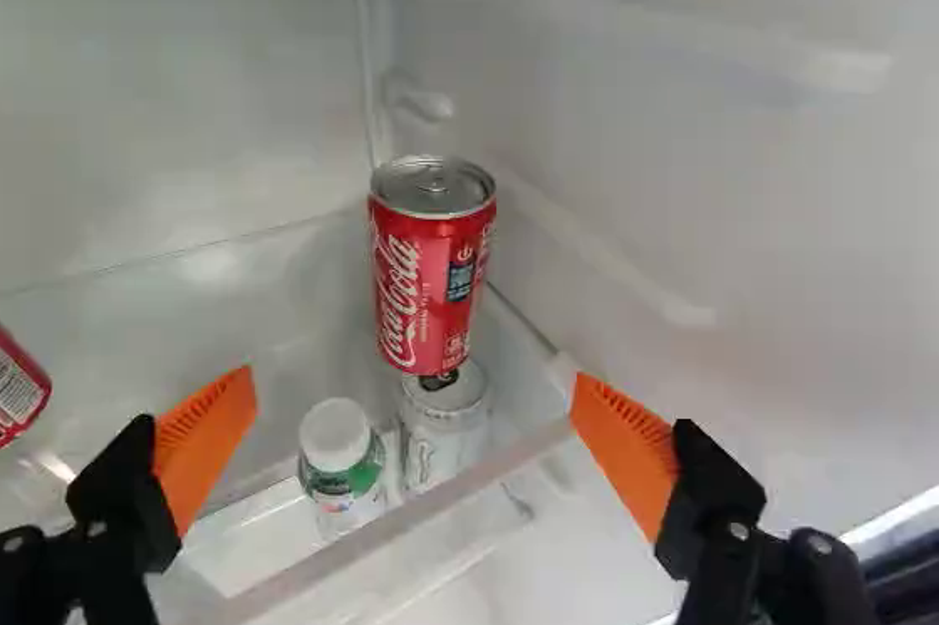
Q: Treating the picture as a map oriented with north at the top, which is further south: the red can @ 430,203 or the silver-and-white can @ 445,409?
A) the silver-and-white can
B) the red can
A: A
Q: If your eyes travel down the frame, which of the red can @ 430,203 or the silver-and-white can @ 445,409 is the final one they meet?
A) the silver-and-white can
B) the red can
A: A
